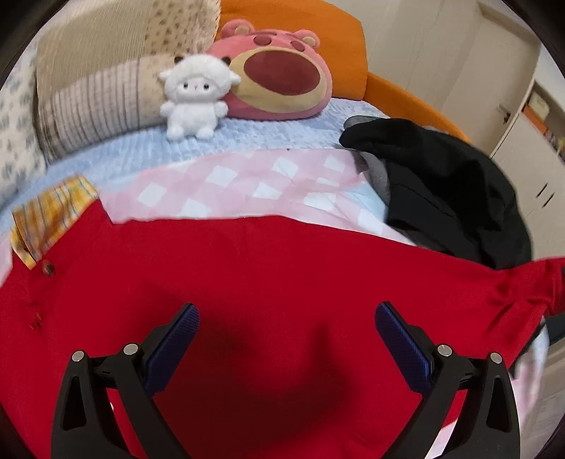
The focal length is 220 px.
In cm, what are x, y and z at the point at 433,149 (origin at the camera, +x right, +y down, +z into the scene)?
(24.1, -15.3, 26.8)

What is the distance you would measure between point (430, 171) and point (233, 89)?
374 mm

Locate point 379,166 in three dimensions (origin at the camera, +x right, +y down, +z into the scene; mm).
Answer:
(153, -125, 313)

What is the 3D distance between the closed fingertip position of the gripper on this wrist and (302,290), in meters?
0.03

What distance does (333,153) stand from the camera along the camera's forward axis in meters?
0.35

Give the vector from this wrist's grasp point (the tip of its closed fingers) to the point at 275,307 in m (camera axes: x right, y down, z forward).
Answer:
(-0.006, 0.009, 0.016)

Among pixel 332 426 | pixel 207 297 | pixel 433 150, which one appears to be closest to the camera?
pixel 332 426

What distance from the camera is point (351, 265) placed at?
0.18 m

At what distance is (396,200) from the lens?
263mm

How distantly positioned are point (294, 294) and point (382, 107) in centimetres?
83.5

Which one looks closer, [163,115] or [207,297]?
[207,297]

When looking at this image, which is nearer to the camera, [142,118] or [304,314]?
[304,314]

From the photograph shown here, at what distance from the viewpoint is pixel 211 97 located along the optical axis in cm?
30.2

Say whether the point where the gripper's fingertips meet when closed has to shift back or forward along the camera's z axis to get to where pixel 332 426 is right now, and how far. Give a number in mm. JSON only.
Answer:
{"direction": "back", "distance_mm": 31}

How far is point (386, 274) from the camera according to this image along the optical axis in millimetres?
175

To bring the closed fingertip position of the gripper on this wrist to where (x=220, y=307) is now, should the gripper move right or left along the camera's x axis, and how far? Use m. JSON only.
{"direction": "left", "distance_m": 0.044}

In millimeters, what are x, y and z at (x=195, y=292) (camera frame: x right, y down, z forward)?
(-63, 35, 142)

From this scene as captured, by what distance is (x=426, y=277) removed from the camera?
0.587 ft

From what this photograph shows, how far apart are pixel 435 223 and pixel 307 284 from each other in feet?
0.69

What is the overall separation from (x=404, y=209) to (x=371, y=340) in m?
0.19

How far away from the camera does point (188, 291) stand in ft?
0.47

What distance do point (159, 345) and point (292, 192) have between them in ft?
0.76

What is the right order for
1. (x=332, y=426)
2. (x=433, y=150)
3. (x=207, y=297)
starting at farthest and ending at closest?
(x=433, y=150) → (x=207, y=297) → (x=332, y=426)

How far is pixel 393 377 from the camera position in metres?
0.12

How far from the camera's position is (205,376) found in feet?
0.36

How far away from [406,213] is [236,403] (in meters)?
0.28
